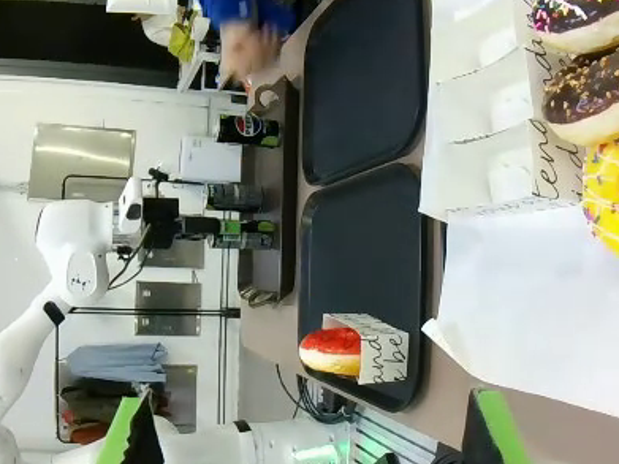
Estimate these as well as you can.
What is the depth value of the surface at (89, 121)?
roughly 4178 mm

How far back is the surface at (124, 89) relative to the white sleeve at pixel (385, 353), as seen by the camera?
roughly 3710 mm

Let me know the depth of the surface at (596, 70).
roughly 291 mm

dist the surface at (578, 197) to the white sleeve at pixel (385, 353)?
roughly 278 mm

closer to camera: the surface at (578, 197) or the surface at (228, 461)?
the surface at (578, 197)

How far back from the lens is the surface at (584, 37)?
roughly 284 mm

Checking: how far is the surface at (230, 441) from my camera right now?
roughly 1081 mm

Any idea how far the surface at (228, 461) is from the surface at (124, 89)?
roughly 3812 mm

